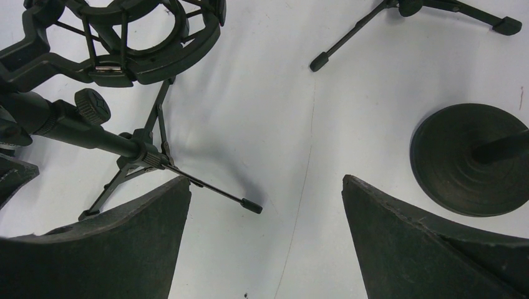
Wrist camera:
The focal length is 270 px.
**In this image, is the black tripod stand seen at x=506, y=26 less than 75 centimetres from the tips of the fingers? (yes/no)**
Yes.

